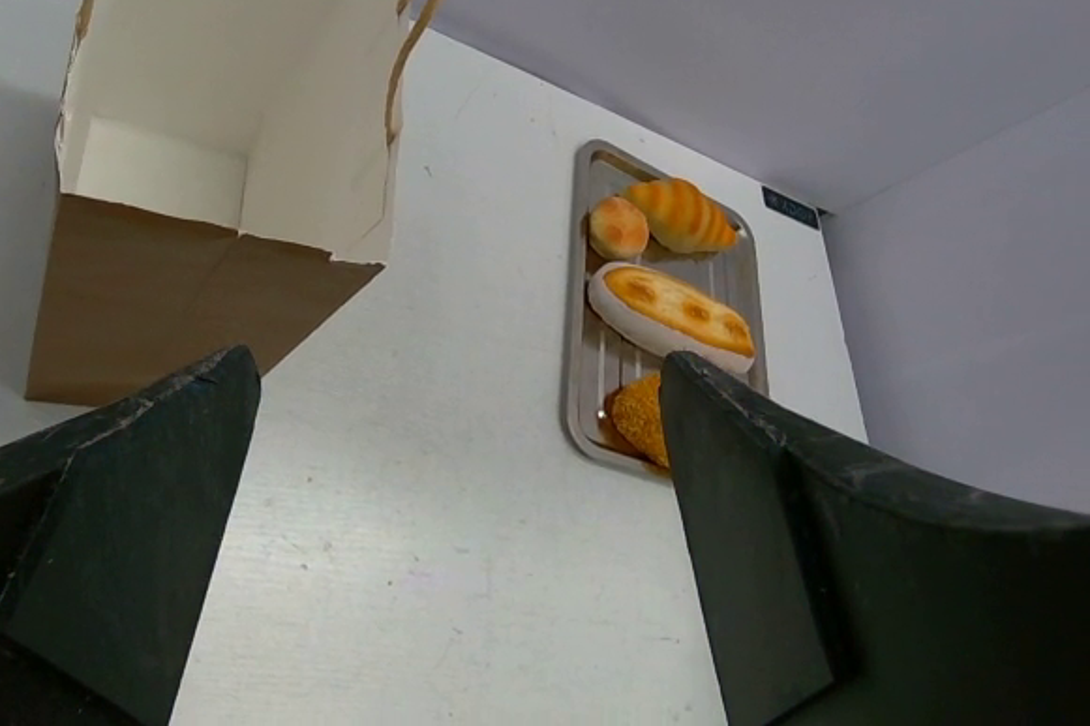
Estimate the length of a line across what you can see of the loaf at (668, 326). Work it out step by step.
Physical span ≈ 7.7 cm
Opposite edges: (657, 355), (686, 284)
Span in the image = √((686 - 657)² + (355 - 284)²) = 77 px
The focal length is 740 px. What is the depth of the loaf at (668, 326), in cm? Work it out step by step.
Depth = focal length · physical span / span in the image = 740 · 7.7 / 77 = 74.0 cm
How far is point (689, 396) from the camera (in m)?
0.13
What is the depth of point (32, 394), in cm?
42.4
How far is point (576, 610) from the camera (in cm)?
56.9
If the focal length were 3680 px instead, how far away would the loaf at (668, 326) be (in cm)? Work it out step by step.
Depth = focal length · physical span / span in the image = 3680 · 7.7 / 77 = 368.0 cm
